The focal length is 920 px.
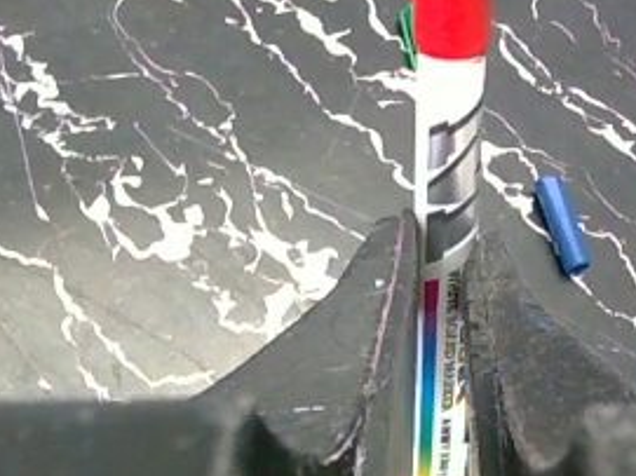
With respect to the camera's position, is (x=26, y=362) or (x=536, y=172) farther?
(x=536, y=172)

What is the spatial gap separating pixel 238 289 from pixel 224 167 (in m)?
0.05

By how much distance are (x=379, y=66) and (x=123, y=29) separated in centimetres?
10.9

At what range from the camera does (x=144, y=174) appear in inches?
14.26

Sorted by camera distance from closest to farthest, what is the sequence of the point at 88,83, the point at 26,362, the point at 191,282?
the point at 26,362, the point at 191,282, the point at 88,83

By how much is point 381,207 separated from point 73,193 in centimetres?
11.6

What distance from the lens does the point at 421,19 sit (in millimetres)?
125

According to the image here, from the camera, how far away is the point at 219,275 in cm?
35.0

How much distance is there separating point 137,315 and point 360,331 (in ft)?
0.81

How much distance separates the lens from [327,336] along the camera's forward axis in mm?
100

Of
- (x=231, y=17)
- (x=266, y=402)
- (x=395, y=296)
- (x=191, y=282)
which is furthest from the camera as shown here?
(x=231, y=17)

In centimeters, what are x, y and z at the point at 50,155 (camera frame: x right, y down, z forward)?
(-9.9, -3.1, 35.9)

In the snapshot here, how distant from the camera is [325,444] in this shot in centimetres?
6.9

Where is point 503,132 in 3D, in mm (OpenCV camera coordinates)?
(83, -47, 404)

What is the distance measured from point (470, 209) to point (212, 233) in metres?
0.23

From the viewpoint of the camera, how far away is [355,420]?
0.08 m

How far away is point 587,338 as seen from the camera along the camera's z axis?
1.202ft

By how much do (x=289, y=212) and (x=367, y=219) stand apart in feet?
0.10

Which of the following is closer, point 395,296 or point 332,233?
point 395,296

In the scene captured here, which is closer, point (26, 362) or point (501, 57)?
point (26, 362)

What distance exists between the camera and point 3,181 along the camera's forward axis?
35.1 cm

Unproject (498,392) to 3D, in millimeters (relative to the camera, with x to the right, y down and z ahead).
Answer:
(17, 14, 85)

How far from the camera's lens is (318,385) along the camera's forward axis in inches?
3.43
